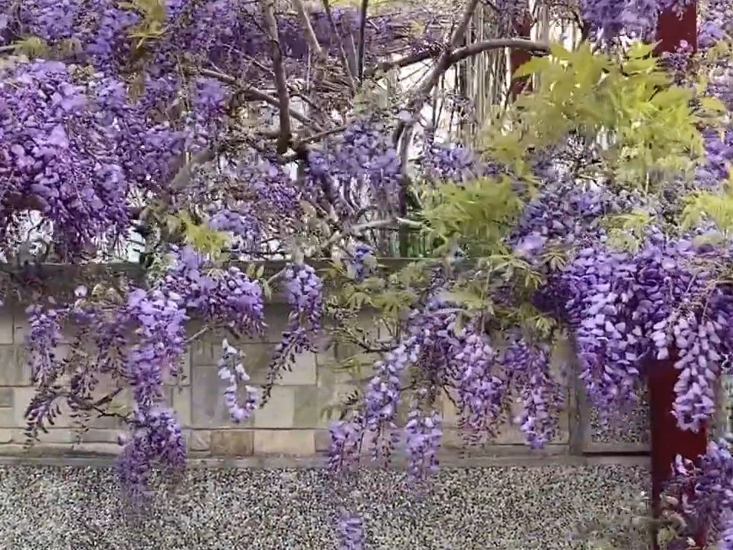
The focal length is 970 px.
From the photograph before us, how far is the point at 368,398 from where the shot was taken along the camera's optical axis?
8.87 ft

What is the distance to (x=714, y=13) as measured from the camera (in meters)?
3.37

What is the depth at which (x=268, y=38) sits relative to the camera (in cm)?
332

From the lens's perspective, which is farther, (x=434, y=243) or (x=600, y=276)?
(x=434, y=243)

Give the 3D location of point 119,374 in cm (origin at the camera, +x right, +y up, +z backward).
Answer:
(-73, -29, -284)

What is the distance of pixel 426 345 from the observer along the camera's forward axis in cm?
267

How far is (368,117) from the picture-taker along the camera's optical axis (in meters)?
3.07

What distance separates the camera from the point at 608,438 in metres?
3.24

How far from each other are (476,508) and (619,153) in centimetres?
127

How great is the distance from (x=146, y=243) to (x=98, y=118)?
430mm

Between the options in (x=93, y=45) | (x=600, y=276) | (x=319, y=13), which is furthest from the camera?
(x=319, y=13)

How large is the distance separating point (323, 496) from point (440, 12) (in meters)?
2.77

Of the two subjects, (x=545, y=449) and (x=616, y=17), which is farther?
(x=545, y=449)

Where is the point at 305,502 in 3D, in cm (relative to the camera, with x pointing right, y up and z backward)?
(-20, -75, -321)

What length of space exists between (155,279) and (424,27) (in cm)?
268

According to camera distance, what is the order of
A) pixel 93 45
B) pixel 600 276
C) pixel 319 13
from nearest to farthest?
pixel 600 276, pixel 93 45, pixel 319 13

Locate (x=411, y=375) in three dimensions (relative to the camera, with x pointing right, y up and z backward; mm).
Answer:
(132, -296, -2868)

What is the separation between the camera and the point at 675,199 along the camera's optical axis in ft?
8.33

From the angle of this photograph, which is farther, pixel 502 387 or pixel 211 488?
pixel 211 488

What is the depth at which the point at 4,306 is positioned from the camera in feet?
10.6

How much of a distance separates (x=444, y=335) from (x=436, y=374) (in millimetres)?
176

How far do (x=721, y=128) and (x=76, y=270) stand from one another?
1951 millimetres

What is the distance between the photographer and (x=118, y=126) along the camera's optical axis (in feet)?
9.20
